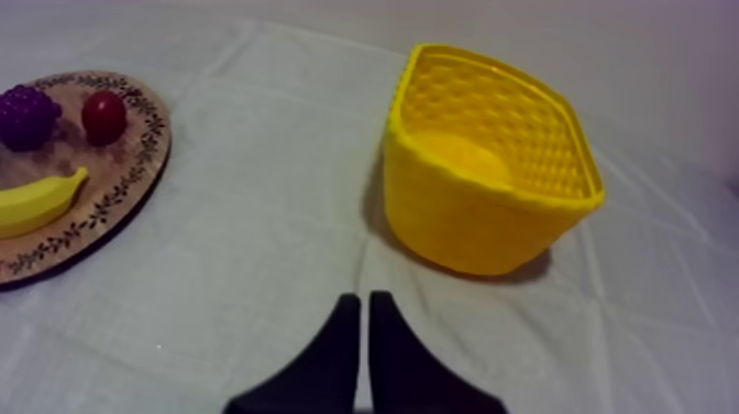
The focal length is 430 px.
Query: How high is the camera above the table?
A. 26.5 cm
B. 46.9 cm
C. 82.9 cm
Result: A
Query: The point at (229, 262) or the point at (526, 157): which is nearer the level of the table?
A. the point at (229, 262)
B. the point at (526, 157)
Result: A
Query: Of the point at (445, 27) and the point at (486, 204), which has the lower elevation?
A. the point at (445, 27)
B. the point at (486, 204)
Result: A
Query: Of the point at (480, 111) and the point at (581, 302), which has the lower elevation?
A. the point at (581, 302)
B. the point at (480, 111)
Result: A
